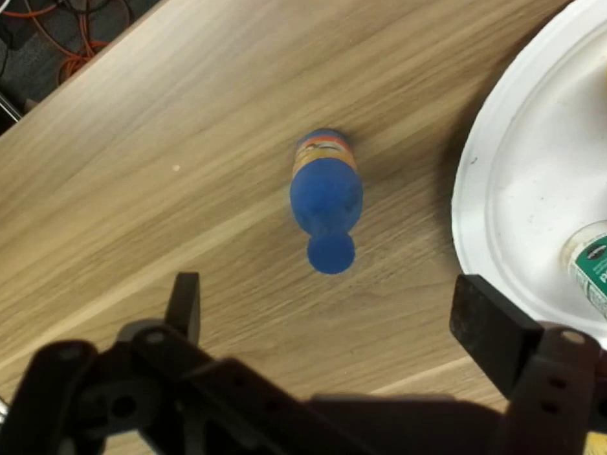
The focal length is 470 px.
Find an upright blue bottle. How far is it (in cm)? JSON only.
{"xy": [326, 193], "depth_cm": 19.5}
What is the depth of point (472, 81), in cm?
23.9
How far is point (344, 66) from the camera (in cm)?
24.5
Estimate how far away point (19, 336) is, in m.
0.364
